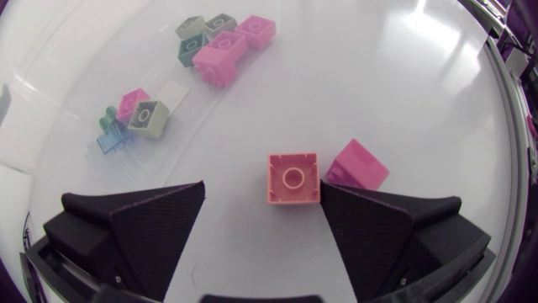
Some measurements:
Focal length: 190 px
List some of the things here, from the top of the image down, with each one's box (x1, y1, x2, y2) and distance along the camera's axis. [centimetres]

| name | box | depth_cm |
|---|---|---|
| teal toy brick | [203, 13, 237, 40] | 19.2 |
| pink toy brick | [235, 15, 276, 50] | 17.8 |
| light green toy brick | [176, 16, 205, 40] | 20.8 |
| pink toy brick | [193, 31, 248, 87] | 15.1 |
| teal toy brick | [178, 33, 208, 67] | 18.8 |
| pink toy brick | [116, 88, 150, 123] | 16.9 |
| light green toy brick | [128, 101, 169, 139] | 15.5 |
| teal toy brick | [99, 106, 118, 132] | 16.8 |
| translucent blue toy brick | [97, 123, 134, 155] | 16.2 |
| pink toy brick | [327, 139, 389, 190] | 9.8 |
| pink toy brick | [266, 153, 320, 205] | 11.5 |

